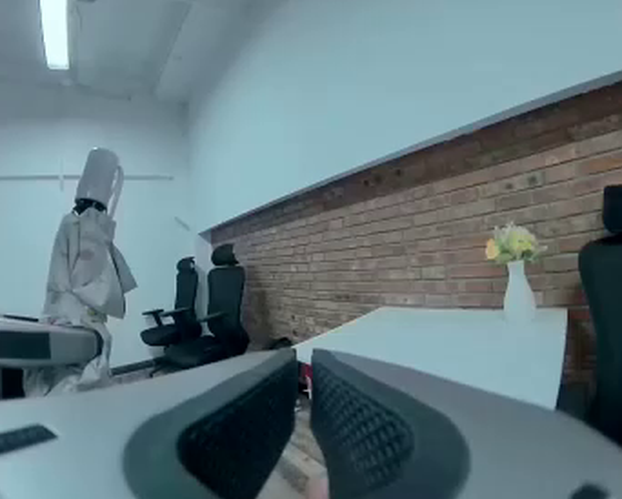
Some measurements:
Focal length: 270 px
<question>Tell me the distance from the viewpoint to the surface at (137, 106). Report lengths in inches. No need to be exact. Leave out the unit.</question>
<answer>107</answer>
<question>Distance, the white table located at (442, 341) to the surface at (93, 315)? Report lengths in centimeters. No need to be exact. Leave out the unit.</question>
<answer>90</answer>
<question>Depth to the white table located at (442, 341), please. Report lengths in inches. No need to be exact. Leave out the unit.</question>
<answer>32</answer>
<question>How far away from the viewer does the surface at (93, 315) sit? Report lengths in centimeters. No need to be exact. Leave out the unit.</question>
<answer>20</answer>
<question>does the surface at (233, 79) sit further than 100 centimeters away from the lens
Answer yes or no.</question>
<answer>yes</answer>
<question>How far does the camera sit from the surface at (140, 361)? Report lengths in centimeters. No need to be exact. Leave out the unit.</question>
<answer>268</answer>
